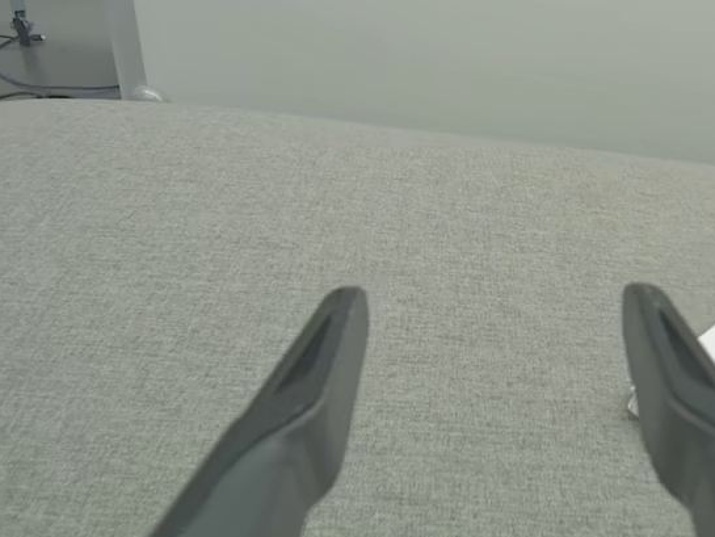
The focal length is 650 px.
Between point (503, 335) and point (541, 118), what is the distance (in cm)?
39.9

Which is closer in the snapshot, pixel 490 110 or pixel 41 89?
pixel 490 110

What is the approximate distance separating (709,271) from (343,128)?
0.725ft

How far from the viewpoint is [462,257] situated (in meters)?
0.27

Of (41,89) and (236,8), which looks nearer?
(236,8)

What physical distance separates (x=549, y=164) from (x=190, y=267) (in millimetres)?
205

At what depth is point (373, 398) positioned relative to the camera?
0.691 feet

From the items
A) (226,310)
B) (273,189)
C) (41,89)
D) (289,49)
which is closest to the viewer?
(226,310)

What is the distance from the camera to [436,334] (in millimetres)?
234

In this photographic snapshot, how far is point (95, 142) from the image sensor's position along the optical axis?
0.35 meters

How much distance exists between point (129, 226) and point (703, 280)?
0.811 feet

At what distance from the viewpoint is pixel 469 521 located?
0.18 meters

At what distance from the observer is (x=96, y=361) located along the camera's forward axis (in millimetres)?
224

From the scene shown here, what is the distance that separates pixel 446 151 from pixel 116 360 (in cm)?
21.0

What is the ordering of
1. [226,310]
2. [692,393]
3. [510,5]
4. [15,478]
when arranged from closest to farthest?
1. [692,393]
2. [15,478]
3. [226,310]
4. [510,5]

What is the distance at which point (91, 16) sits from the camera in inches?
55.55

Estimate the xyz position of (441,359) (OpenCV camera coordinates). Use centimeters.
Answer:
(3.0, 3.2, 22.4)

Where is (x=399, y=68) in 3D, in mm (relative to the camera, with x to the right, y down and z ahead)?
(39, -180, 579)

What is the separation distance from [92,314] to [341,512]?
0.389 feet

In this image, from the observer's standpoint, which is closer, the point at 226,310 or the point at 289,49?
the point at 226,310

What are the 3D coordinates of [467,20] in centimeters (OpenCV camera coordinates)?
(9.4, -21.3, 53.9)

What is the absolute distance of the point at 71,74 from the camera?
1178mm

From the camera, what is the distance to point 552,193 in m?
0.32
